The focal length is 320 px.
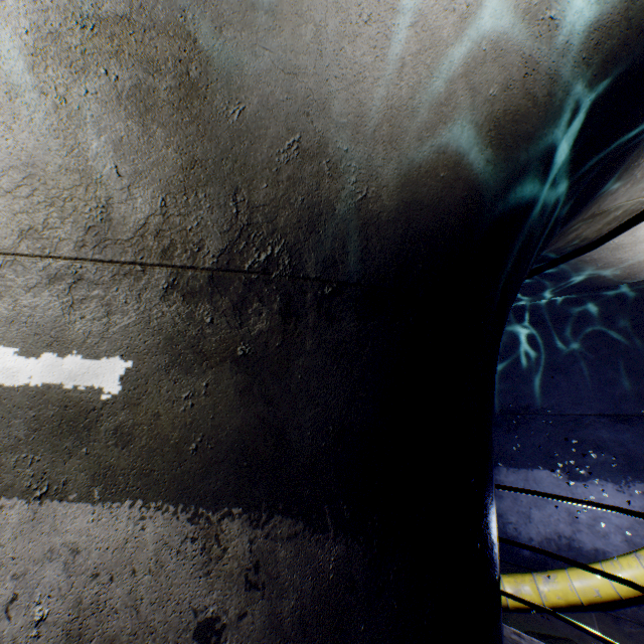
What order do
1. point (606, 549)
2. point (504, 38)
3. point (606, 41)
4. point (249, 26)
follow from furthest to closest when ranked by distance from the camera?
point (606, 549)
point (606, 41)
point (504, 38)
point (249, 26)

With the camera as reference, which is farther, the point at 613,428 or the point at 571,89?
the point at 613,428

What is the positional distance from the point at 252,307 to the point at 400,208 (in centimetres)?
77

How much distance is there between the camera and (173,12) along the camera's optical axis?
3.97 feet

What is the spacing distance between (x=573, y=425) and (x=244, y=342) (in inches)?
255

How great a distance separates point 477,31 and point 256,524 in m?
2.07

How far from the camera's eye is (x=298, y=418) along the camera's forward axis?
1256 millimetres

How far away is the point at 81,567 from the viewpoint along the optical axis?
1093 mm

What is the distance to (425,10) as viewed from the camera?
3.99 ft

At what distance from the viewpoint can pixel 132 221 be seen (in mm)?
1349

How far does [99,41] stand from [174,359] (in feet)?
4.14

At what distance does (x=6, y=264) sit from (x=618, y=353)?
695 centimetres

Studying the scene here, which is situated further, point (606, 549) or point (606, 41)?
point (606, 549)

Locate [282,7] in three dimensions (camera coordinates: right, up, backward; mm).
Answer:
(-148, 1167, -1195)

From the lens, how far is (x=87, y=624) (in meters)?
1.05

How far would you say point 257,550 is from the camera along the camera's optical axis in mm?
1124

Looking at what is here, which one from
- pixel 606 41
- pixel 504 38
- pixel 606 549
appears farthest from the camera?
pixel 606 549

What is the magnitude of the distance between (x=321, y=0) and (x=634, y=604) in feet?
24.6

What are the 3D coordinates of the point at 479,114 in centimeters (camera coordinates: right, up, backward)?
(69, 91, -141)

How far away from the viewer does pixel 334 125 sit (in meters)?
1.32

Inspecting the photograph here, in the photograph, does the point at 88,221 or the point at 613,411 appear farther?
the point at 613,411

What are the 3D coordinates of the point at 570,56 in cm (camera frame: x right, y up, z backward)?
(110, 118, -143)

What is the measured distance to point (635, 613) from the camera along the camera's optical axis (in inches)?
175
